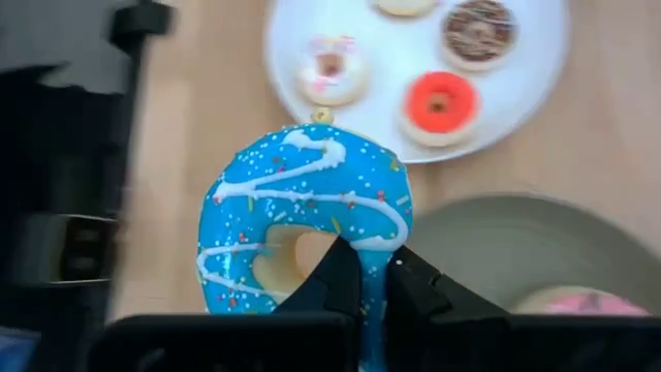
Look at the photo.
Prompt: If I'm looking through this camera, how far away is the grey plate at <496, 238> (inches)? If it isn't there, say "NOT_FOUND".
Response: About 7.7 inches.

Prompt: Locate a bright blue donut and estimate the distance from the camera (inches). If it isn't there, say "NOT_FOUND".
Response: <305, 219>, 3.5 inches

